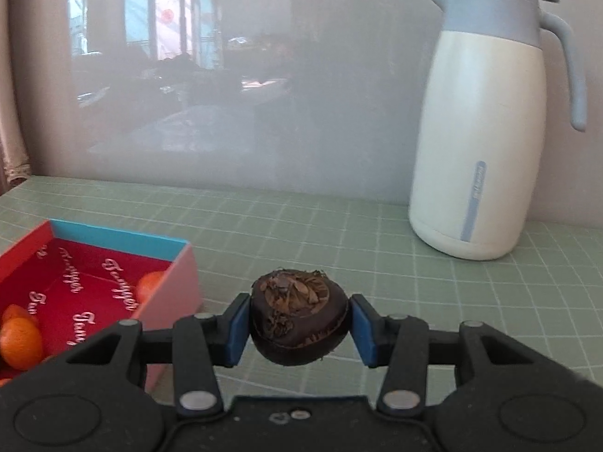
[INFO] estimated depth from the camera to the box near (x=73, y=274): 28.1 cm
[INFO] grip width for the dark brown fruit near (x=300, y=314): 3.4 cm
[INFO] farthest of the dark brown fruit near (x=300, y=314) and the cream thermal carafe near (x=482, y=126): The cream thermal carafe
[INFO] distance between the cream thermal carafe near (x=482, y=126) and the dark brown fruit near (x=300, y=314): 24.0 cm
